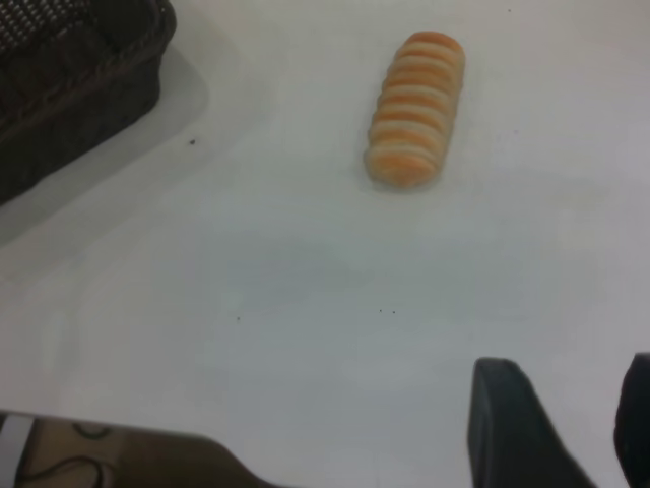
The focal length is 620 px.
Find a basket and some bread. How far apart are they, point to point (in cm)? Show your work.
Basket: at (71, 61), depth ~ 52.6 cm
Bread: at (415, 107), depth ~ 48.0 cm
Difference across the image ~ 28.8 cm
Depth difference = 52.6 - 48.0 = 4.6 cm
Total distance = sqrt(difference across the image**2 + depth difference**2) = sqrt(28.8**2 + 4.6**2) = 29.2 cm
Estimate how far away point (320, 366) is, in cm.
43.9
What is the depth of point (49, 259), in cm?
49.8
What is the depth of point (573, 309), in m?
0.442
